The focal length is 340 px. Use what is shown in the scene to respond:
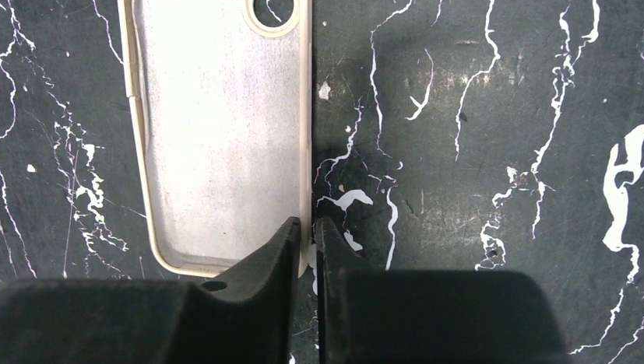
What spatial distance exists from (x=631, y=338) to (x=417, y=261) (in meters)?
0.101

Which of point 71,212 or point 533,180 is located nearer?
point 533,180

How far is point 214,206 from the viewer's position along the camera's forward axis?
0.158 metres

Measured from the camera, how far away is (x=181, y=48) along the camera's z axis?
143 millimetres

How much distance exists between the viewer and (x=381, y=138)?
0.142 metres

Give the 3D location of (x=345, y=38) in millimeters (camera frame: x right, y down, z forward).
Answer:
(9, -57, 134)

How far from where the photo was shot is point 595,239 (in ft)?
0.458

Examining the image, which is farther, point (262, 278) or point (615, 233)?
point (615, 233)

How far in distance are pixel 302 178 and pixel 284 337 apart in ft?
0.238

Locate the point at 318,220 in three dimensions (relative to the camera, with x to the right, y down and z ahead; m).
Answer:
(-0.002, 0.016, 0.142)

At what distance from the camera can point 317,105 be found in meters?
0.142

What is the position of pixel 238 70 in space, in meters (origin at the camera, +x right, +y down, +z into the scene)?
(-0.035, -0.047, 0.141)

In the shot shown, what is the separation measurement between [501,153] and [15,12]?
0.220m

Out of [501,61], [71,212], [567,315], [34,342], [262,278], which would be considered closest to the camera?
[34,342]

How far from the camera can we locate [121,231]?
173mm

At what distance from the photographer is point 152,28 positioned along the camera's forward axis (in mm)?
143

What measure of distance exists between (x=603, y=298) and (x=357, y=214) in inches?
4.49

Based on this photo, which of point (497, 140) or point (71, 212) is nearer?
point (497, 140)

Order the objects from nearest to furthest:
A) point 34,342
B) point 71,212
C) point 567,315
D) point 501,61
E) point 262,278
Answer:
point 34,342
point 262,278
point 501,61
point 567,315
point 71,212

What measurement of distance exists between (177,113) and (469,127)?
0.125m

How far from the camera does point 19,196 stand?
0.176 meters

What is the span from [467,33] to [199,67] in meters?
0.108

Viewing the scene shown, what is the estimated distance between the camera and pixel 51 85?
15.7 centimetres
